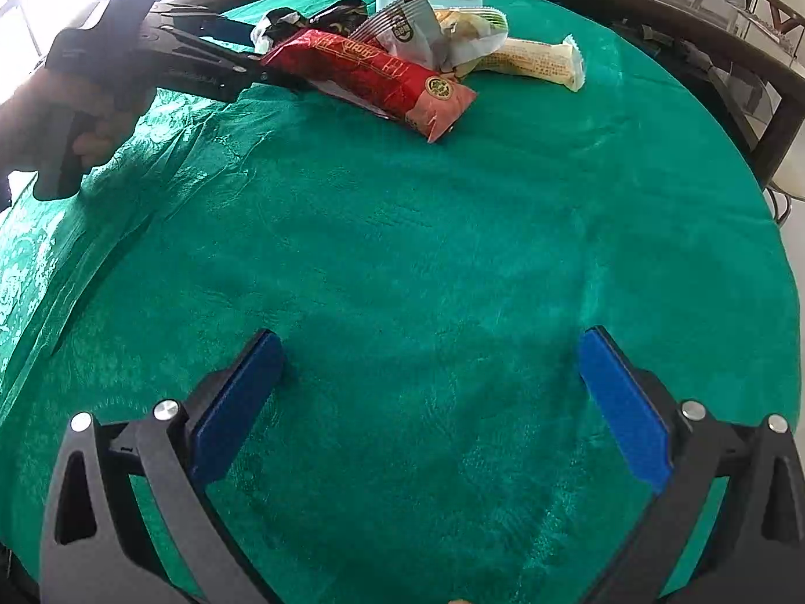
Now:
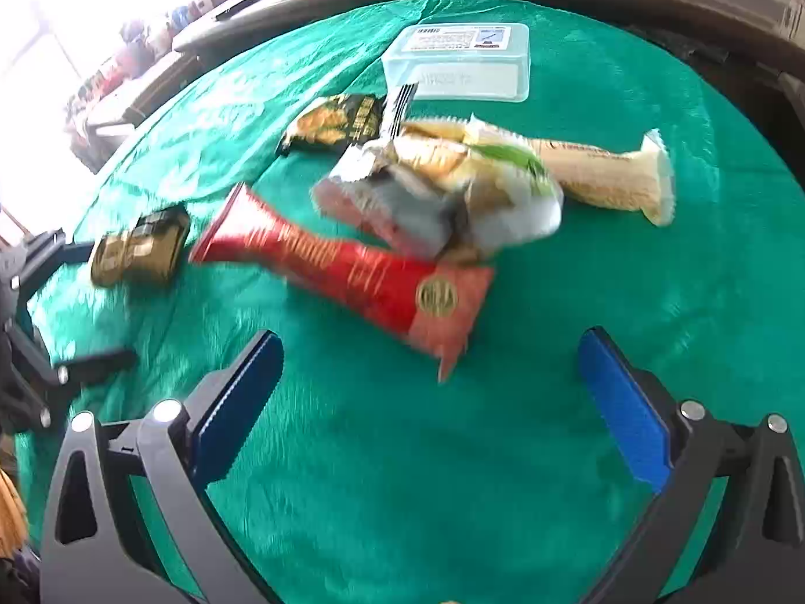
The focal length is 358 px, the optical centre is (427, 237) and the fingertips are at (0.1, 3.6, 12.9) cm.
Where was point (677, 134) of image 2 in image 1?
[591, 56]
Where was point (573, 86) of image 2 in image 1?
[516, 27]
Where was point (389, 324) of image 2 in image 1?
[402, 101]
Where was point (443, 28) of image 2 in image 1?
out of view
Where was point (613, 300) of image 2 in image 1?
[545, 117]
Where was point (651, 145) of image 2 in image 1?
[567, 43]
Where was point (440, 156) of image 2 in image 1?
[436, 12]
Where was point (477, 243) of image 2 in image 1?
[458, 61]
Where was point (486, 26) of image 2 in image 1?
out of view
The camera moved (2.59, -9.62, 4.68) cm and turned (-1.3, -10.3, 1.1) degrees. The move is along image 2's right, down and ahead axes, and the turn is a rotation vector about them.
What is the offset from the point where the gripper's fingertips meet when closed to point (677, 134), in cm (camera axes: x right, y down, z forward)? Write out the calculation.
Same point in image 1: (591, 56)
Lens distortion: too large to triangulate
Estimated depth: about 16.3 cm
Right of the camera: about 14.3 cm
Down from the camera: about -5.9 cm
From the fingertips = (right, down, depth) - fingertips = (14.3, -5.9, 16.3) - (0.1, 3.6, 12.9) = (14.2, -9.5, 3.4) cm
Is that point where the fingertips would close? no
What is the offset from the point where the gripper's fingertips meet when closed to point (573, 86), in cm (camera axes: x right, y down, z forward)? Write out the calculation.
Same point in image 1: (516, 27)
Lens distortion: too large to triangulate
Estimated depth: about 20.1 cm
Right of the camera: about 9.3 cm
Down from the camera: about -9.6 cm
From the fingertips = (right, down, depth) - fingertips = (9.3, -9.6, 20.1) - (0.1, 3.6, 12.9) = (9.2, -13.2, 7.2) cm
Is that point where the fingertips would close? no
